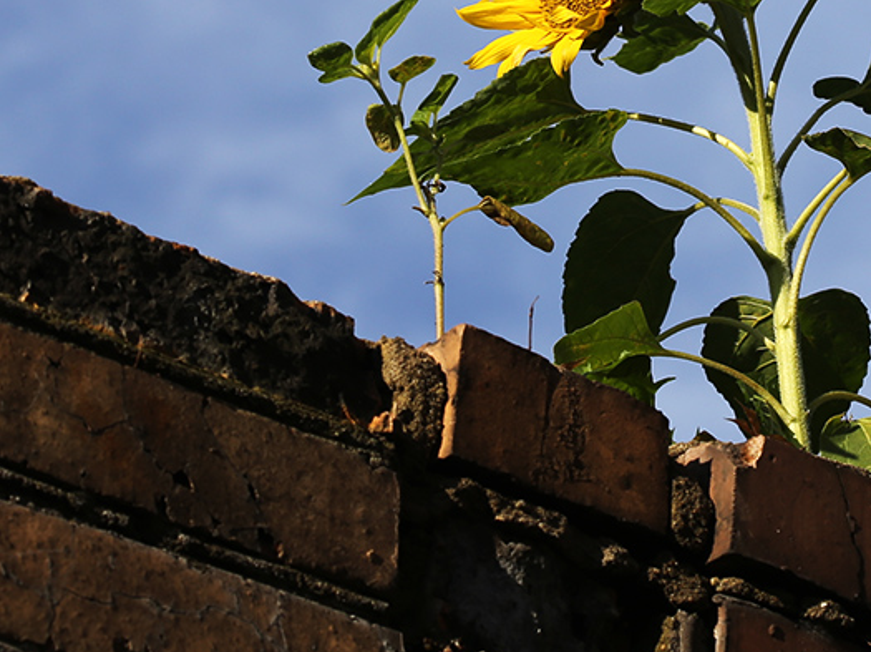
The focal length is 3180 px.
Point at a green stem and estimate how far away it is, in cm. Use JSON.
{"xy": [773, 236], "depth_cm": 141.0}
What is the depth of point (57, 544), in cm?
107.8
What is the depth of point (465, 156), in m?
1.407
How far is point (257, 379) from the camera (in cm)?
115.8
